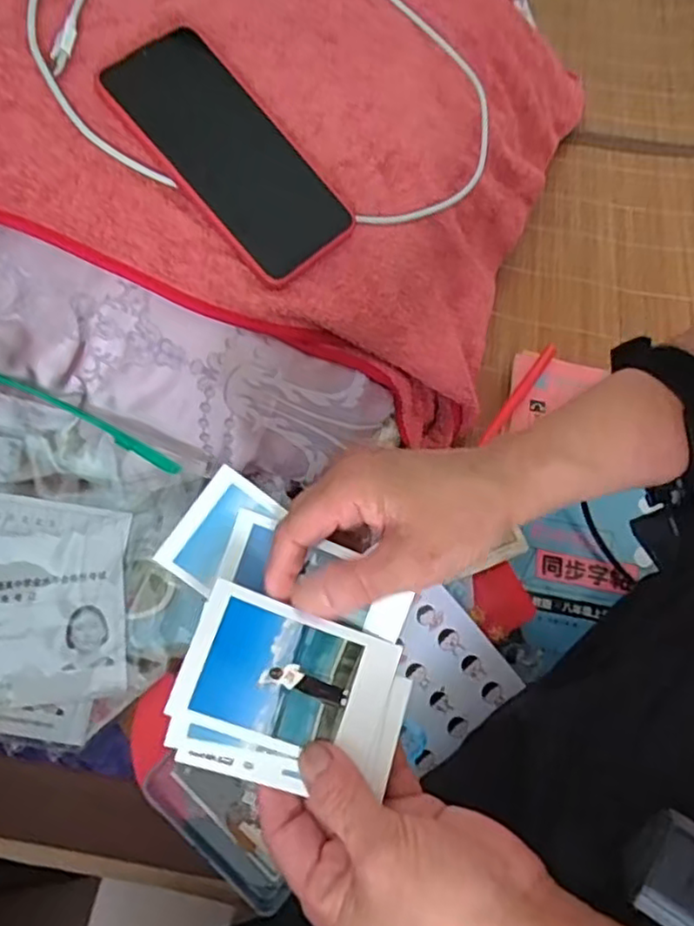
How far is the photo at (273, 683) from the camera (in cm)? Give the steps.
Opposite edges: (183, 659), (379, 731)
Physical size across the view: about 8.7 cm
Size in pixels = sqrt((379 - 183)^2 + (731 - 659)^2) = 209 px
Focal length: about 660 px
Depth = focal length * physical size / size in pixels = 660 * 8.7 / 209 = 27.5 cm
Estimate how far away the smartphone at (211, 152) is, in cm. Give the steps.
Opposite edges: (138, 48), (317, 253)
Physical size across the view: about 16.8 cm
Size in pixels = sqrt((317 - 138)^2 + (253 - 48)^2) = 272 px
Depth = focal length * physical size / size in pixels = 660 * 16.8 / 272 = 40.8 cm
